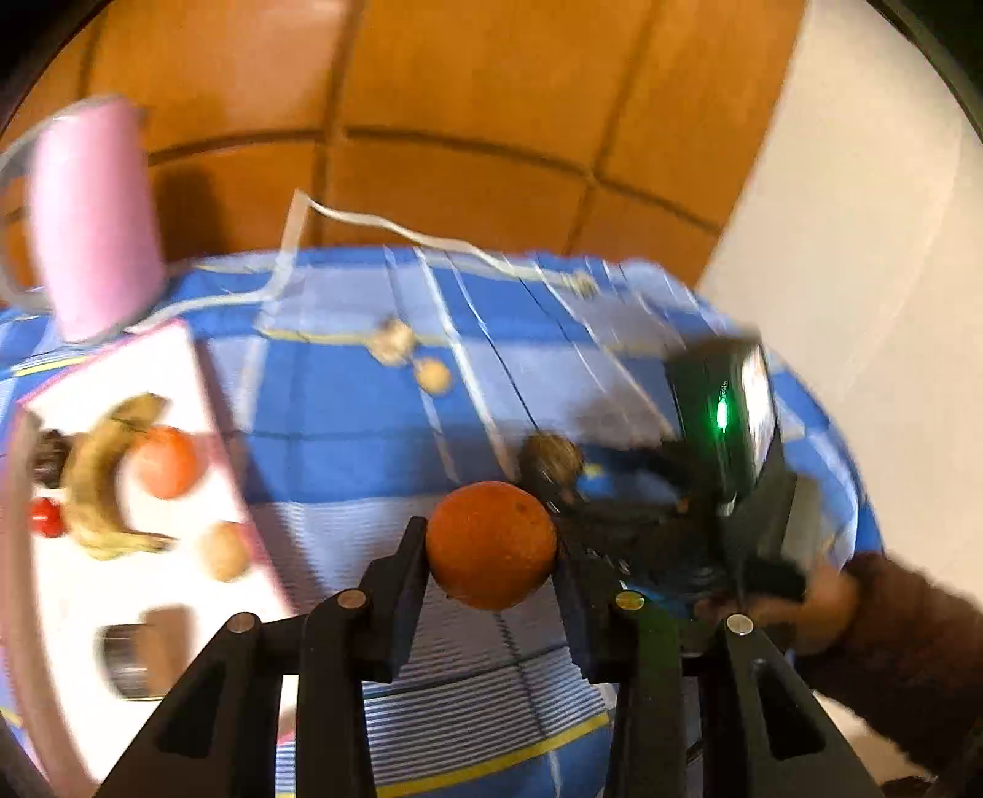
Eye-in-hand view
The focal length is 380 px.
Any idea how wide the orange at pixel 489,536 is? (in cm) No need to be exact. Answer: Width-wise, the orange at pixel 489,536 comes in at 4 cm.
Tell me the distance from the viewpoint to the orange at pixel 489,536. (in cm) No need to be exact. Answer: Seen from the camera, the orange at pixel 489,536 lies at a depth of 10 cm.
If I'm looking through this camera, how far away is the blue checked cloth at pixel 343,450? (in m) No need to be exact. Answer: From the viewpoint of this photo, the blue checked cloth at pixel 343,450 is 0.22 m away.
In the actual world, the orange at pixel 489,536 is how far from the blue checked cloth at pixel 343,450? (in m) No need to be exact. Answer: The direct distance between the orange at pixel 489,536 and the blue checked cloth at pixel 343,450 works out to 0.16 m.
